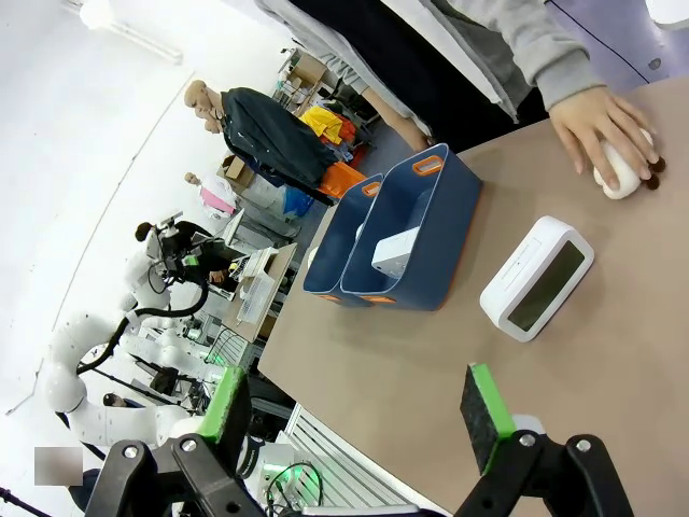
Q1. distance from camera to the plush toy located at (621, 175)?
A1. around 35.5 centimeters

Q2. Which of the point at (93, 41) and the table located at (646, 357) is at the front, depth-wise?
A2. the table located at (646, 357)

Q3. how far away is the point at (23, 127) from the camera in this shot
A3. around 345.4 centimeters

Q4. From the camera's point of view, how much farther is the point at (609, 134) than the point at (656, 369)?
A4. around 8.3 centimeters

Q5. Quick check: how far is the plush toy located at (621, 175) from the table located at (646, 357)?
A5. around 20.3 centimeters

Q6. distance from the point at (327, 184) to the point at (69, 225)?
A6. around 350.1 centimeters

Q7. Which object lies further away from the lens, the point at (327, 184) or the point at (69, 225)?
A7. the point at (69, 225)

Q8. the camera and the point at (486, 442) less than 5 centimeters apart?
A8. no

